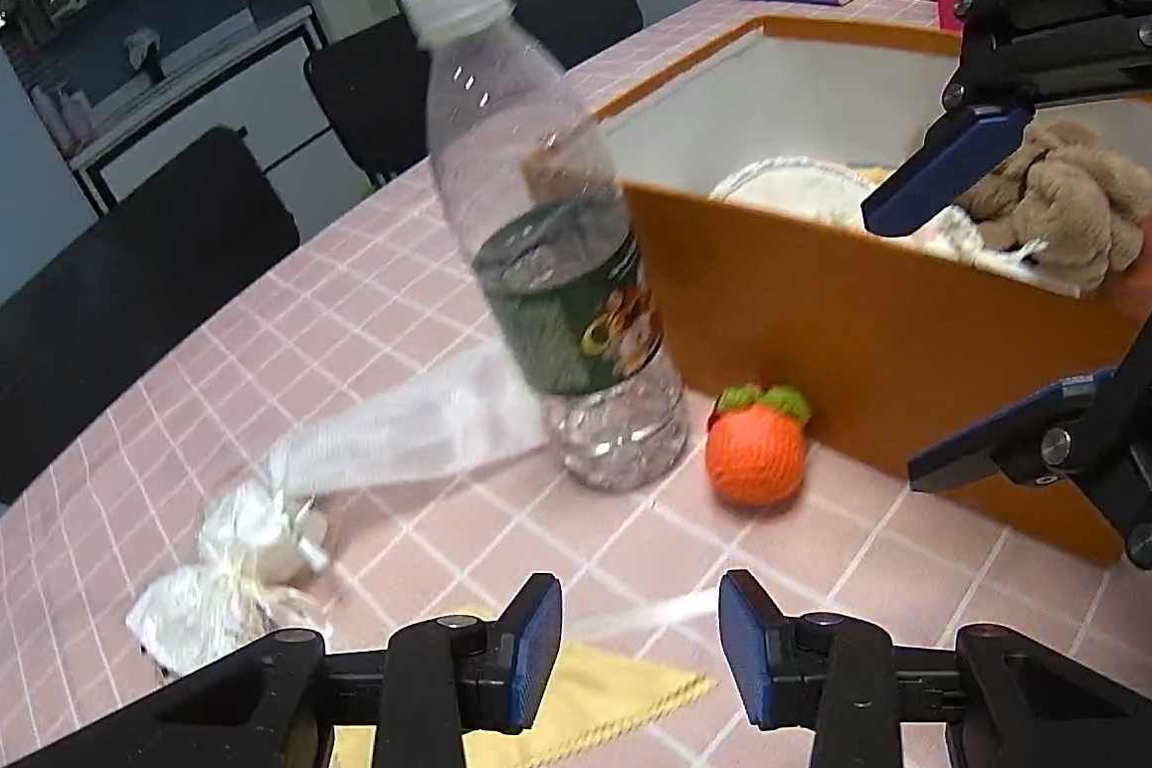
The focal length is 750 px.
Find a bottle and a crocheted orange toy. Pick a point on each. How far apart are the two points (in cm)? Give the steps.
Bottle: at (527, 190), depth ≈ 22.5 cm
Crocheted orange toy: at (754, 455), depth ≈ 27.5 cm
Offset in the image plane ≈ 11.6 cm
Depth offset = 27.5 − 22.5 = 5.0 cm
Distance = √(offset in the image plane² + depth offset²) = √(11.6² + 5.0²) = 12.6 cm
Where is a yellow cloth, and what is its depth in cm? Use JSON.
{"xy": [599, 697], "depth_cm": 25.9}
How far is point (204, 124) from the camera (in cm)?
157.9
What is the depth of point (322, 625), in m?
0.308
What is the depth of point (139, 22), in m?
1.657
